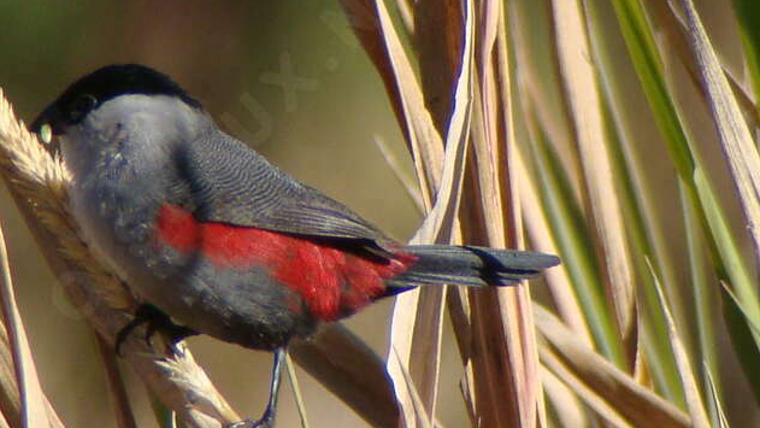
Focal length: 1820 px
Depth to the spot at pixel (200, 270), please. Use centimeters. Use a full sentence.
The z-distance from the camera to the spot at pixel (200, 270) is 38.1 centimeters.

distance the dried grass blade @ (576, 45) and the bird @ (230, 227)
Use centimeters. Use a full sentence.
The actual distance between the dried grass blade @ (576, 45) and the bird @ (230, 227) is close to 9.4 centimeters.

The bird @ (230, 227) or the dried grass blade @ (576, 45), which one's closer? Use a full sentence.
Out of the dried grass blade @ (576, 45) and the bird @ (230, 227), closest to the camera is the dried grass blade.

How do the spot at pixel (469, 258) and the spot at pixel (118, 117) compare, which is closer to the camera? Use a full sentence.
For the spot at pixel (469, 258) versus the spot at pixel (118, 117), closer to the camera is the spot at pixel (469, 258).

